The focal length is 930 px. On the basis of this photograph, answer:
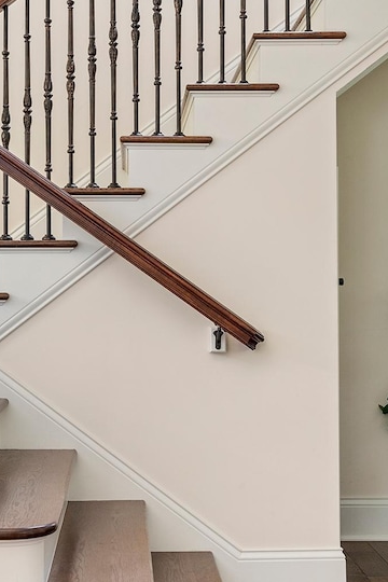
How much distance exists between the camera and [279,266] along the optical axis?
3483 millimetres

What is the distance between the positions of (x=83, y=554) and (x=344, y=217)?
6.64 ft

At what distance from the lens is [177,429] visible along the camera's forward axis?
3.49 meters

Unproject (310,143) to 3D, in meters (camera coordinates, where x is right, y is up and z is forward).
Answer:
(0.44, 0.55, 3.48)

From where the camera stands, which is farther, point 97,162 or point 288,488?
point 97,162

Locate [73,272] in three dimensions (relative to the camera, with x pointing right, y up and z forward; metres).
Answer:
(-0.45, 0.07, 3.46)

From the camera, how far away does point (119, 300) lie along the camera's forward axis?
347cm

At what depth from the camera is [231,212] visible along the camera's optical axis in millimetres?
3480

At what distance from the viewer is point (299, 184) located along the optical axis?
11.4ft

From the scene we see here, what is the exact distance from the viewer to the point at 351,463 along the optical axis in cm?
428

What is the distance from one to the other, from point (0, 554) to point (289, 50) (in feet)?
6.72

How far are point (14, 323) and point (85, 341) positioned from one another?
27cm

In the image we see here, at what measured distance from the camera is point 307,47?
3.47m

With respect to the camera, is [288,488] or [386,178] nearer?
[288,488]

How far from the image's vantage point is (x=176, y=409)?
137 inches

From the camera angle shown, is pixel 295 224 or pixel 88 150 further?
pixel 88 150

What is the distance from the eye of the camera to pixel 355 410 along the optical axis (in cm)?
428

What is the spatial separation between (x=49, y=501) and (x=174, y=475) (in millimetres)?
781

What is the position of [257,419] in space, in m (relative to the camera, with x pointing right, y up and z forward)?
(0.23, -0.47, 3.50)

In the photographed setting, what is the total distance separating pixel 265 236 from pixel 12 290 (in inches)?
38.0

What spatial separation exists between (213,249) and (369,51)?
3.14ft
